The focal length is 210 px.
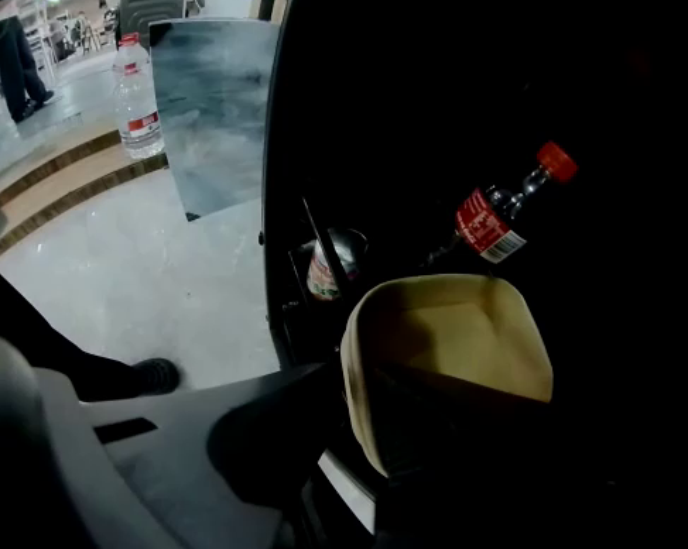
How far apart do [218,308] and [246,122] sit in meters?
0.76

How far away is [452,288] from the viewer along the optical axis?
5.94 inches

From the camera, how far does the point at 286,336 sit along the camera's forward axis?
67.6 cm

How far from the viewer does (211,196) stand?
895 mm

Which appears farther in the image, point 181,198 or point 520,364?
point 181,198

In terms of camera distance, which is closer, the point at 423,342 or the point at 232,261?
the point at 423,342

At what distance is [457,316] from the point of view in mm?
157

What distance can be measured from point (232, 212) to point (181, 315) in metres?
0.56

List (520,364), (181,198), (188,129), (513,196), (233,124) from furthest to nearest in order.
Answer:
(181,198) > (233,124) > (188,129) > (520,364) > (513,196)

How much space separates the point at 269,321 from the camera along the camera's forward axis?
68.8 cm

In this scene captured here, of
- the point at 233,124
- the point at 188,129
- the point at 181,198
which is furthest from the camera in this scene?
the point at 181,198

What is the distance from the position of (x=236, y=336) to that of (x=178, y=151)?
0.74m

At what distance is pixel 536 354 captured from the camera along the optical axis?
13.6 cm

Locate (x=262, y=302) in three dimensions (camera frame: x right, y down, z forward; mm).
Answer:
(-335, 117, 846)

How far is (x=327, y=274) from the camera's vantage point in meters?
0.24

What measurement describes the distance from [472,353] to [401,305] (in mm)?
77

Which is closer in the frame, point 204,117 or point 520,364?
point 520,364

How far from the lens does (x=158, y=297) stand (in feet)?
2.38

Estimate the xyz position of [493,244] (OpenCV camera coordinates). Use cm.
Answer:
(11.3, -2.1, 13.8)

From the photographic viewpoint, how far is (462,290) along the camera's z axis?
153 millimetres

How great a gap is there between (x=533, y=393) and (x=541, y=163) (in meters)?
0.18

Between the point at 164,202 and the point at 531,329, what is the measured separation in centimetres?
143.1

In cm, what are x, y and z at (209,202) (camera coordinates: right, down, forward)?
(-65.6, -34.1, 91.4)
